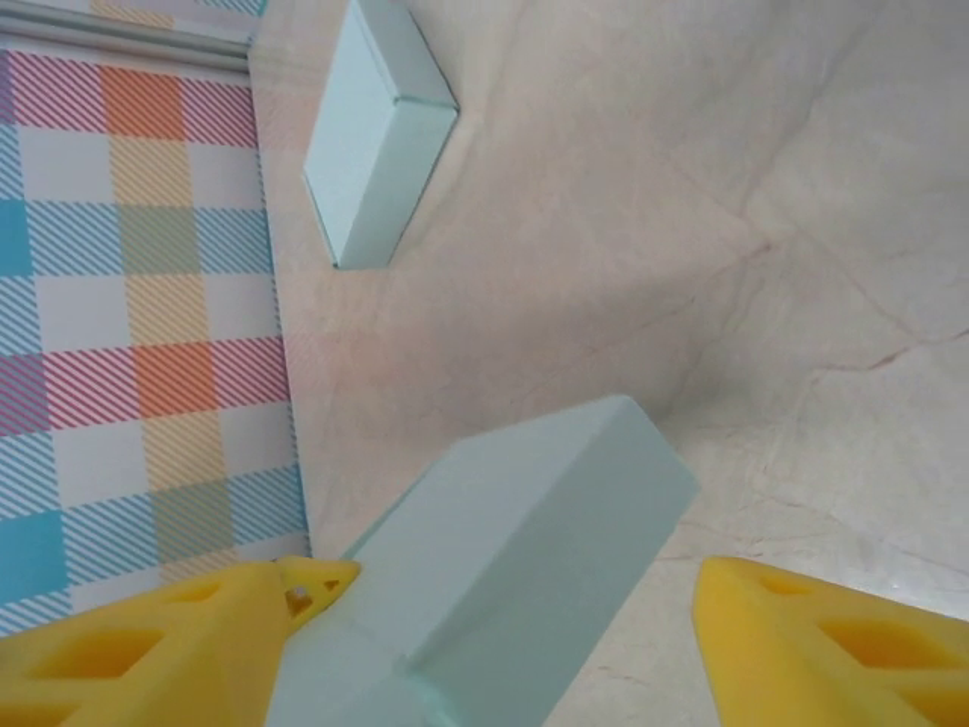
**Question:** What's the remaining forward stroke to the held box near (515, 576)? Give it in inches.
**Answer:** The forward distance from the fingertips along the gripper's axis to the held box near (515, 576) is 1.9 inches.

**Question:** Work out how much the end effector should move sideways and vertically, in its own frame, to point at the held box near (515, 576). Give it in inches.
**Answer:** In the end effector's frame, pointing the fingers straight at the held box near (515, 576) calls for a shift of 0.3 inches to the right and 1.8 inches down.

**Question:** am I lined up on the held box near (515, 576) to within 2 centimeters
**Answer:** nope

